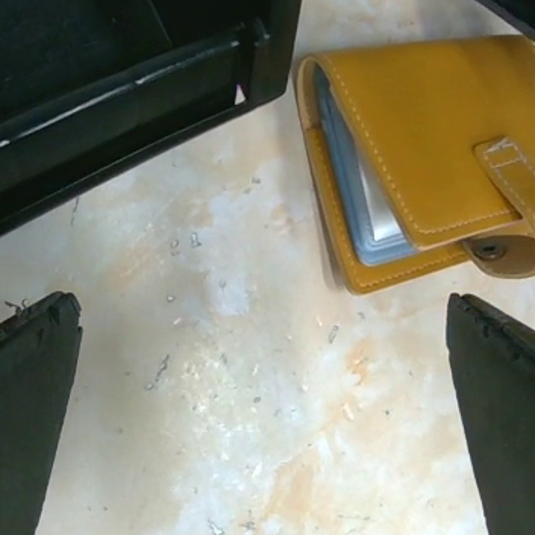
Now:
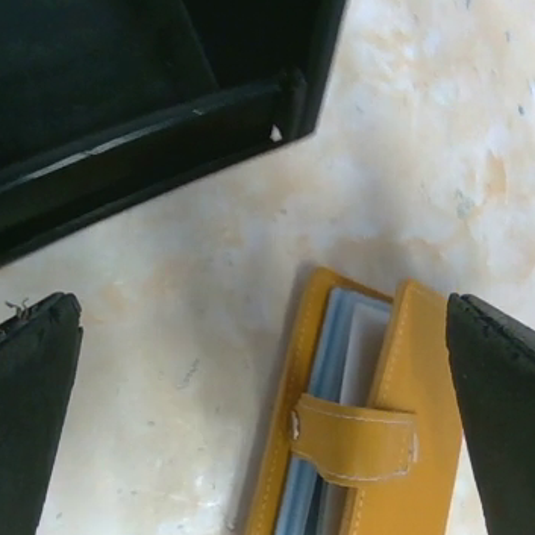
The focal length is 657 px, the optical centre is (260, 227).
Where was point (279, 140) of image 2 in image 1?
[244, 103]
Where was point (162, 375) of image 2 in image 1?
[129, 376]
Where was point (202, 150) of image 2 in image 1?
[151, 124]
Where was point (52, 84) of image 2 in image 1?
out of view
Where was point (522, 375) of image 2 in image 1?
on the gripper
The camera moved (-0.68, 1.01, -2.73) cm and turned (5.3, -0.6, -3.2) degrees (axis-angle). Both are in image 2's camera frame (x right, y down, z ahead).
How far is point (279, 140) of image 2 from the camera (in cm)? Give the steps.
Match in image 1: (244, 103)
Lens distortion: small
Without the rotation = (244, 103) rotated by (-5.3, 0.6, 3.2) degrees = (256, 165)
Shift in y = 165 - 140 = 25 px
Pixels from centre = 165 - 227 = -62 px
Depth = (focal length * move down - pixels from centre * move ahead) / shift = (657 * 1.01 - (-62) * (-2.73)) / 25 = (663.57 - 169.26) / 25 = 494.31 / 25 = 19.8 cm
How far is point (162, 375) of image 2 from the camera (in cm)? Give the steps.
Match in image 1: (129, 376)
Lens distortion: small
Without the rotation = (129, 376) rotated by (-5.3, 0.6, 3.2) degrees = (123, 433)
Shift in y = 433 - 375 = 58 px
Pixels from centre = 433 - 227 = 206 px
Depth = (focal length * move down - pixels from centre * move ahead) / shift = (657 * 1.01 - 206 * (-2.73)) / 58 = (663.57 - (-562.38)) / 58 = 1225.95 / 58 = 21.1 cm
